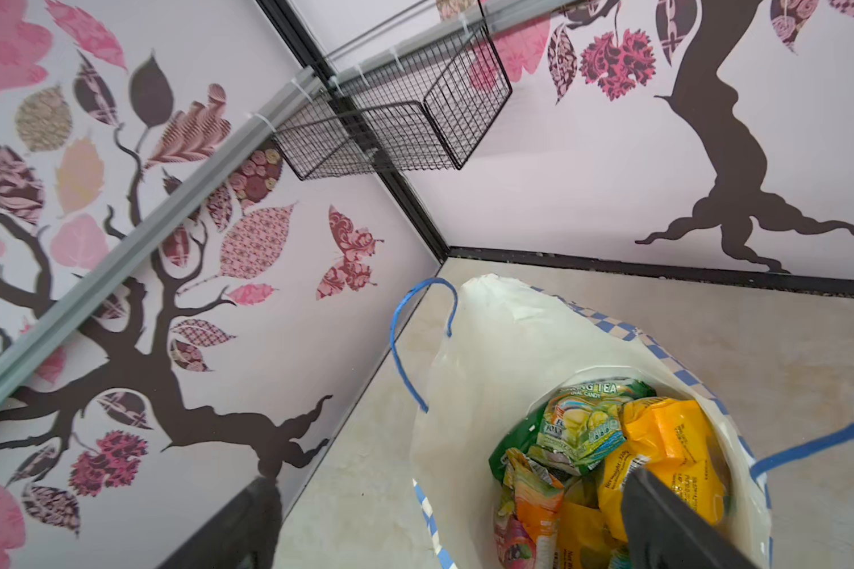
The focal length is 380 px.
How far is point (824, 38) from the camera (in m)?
0.35
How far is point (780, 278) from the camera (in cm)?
52.6
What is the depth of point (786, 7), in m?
0.35
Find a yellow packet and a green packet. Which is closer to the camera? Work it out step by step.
Yellow packet: pixel (668, 444), depth ≈ 36.3 cm
Green packet: pixel (581, 435), depth ≈ 44.7 cm
Comparison: 36.3 < 44.7
Answer: yellow packet
